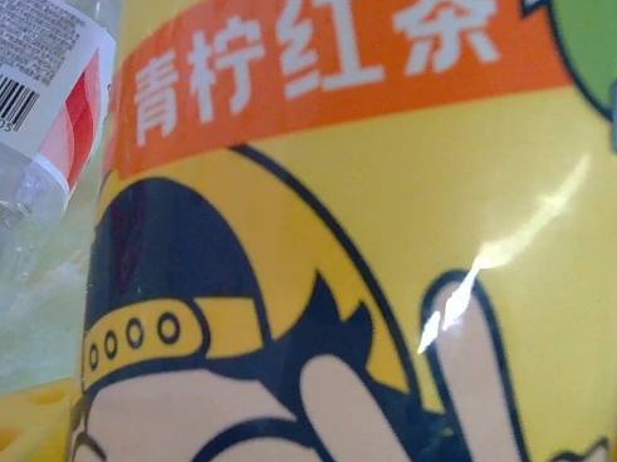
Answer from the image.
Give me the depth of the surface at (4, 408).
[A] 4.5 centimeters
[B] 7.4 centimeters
[B] 7.4 centimeters
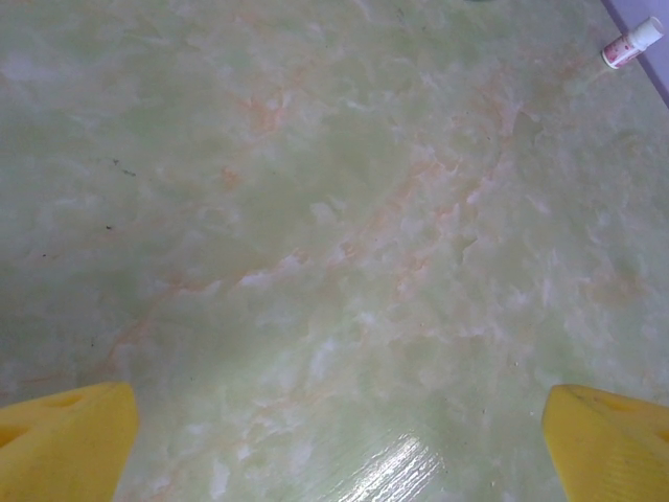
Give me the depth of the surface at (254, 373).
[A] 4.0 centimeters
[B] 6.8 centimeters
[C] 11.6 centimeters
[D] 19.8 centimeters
[D] 19.8 centimeters
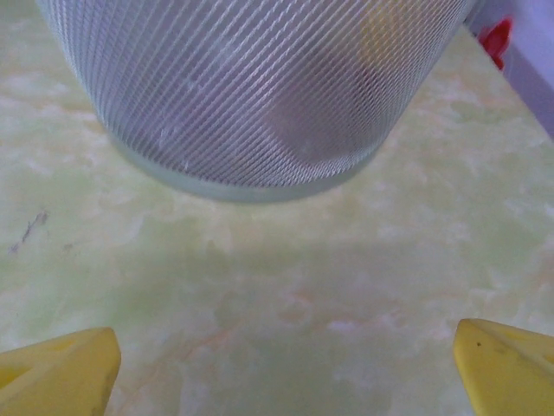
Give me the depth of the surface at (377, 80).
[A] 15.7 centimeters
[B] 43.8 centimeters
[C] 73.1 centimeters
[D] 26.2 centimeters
[A] 15.7 centimeters
